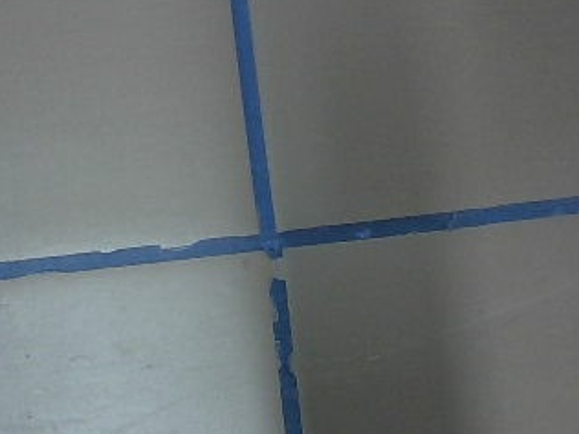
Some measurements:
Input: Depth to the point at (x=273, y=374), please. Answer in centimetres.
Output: ~49.1cm
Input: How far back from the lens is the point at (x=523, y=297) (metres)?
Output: ~0.497m
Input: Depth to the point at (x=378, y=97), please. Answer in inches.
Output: ~19.1in
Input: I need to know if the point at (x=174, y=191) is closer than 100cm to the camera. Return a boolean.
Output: True
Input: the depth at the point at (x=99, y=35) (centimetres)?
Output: ~47.5cm
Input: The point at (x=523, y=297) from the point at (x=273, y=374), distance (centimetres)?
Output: ~15.0cm
